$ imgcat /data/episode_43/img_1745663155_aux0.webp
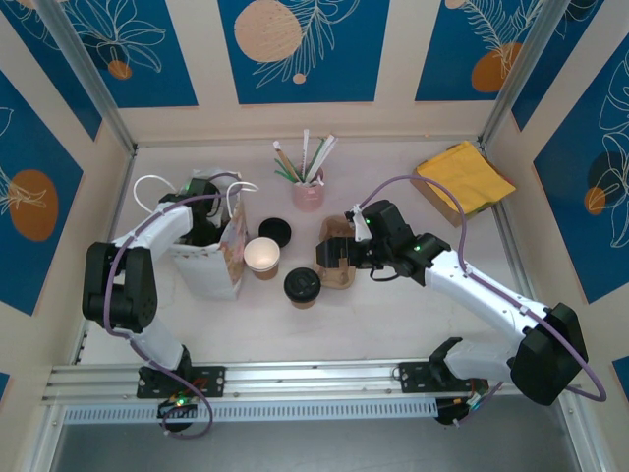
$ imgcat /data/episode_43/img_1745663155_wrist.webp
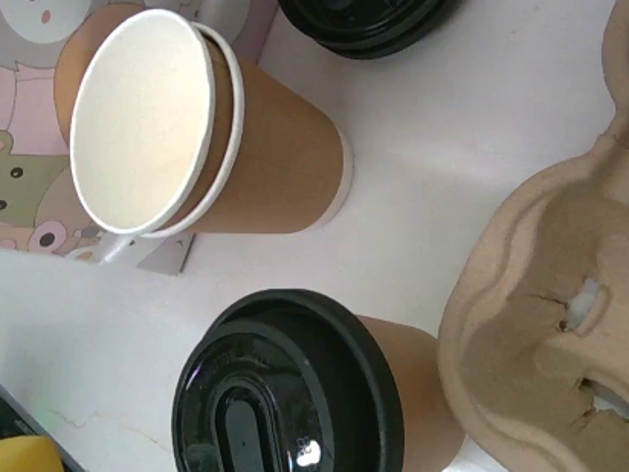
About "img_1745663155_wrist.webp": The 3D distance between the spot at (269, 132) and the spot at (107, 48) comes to 7.5 centimetres.
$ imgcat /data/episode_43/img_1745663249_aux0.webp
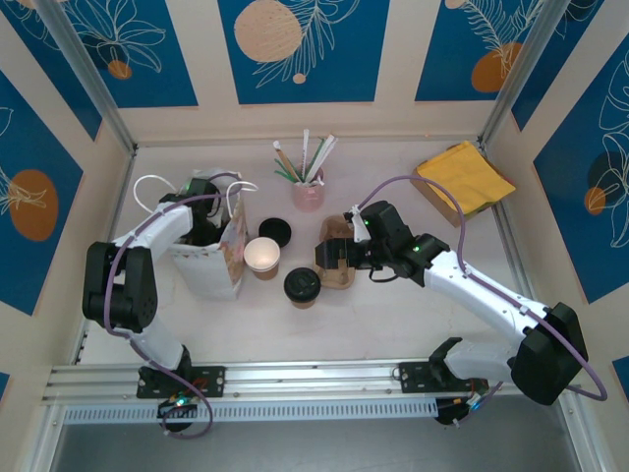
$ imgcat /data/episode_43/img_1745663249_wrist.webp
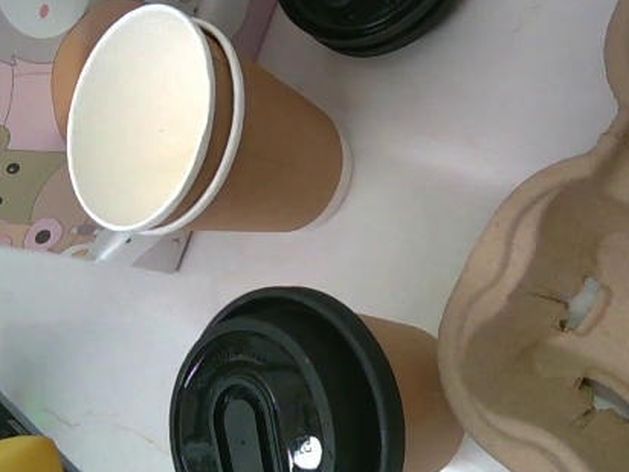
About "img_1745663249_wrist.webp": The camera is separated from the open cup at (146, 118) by 23.2 centimetres.
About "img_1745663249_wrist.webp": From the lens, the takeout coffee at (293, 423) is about 17.0 centimetres away.
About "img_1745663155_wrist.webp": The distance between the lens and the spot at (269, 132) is 23.8 centimetres.
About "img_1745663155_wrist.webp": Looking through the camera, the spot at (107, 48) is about 24.8 centimetres away.
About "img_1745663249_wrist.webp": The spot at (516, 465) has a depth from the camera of 18.0 centimetres.
